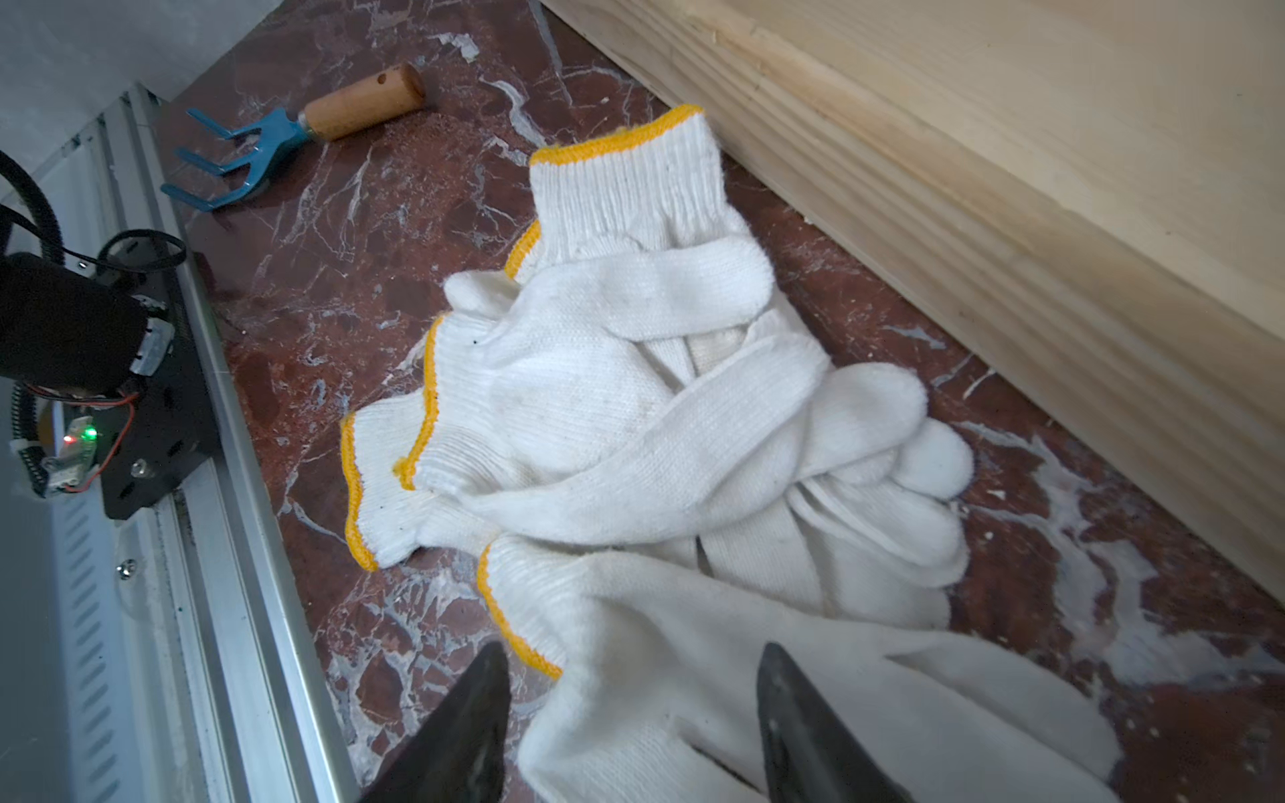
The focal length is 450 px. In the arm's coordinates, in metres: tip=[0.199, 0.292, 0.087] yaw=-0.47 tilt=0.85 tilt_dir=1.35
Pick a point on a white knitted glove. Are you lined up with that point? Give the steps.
White knitted glove: pixel (649, 640)
Where the gripper would land if lowered vertically: (667, 640)
Gap right in the picture ≈ -0.004 m
Gap up in the picture ≈ 0.000 m
Picture right, in the arm's axes = (cos(yaw), sin(yaw)) = (cos(-0.47), sin(-0.47)) = (0.892, -0.453)
Picture up, in the arm's axes = (-sin(yaw), cos(yaw)) = (0.453, 0.892)
Move = gap right × picture right + gap up × picture up = -0.004 × (0.892, -0.453) + 0.000 × (0.453, 0.892) = (-0.004, 0.002) m
New position = tip + move = (0.199, 0.292) + (-0.004, 0.002) = (0.195, 0.294) m
Distance to move = √((-0.004)² + 0.002²) = 0.004 m
Lined up (within 0.02 m)? 0.004 < 0.02, so yes
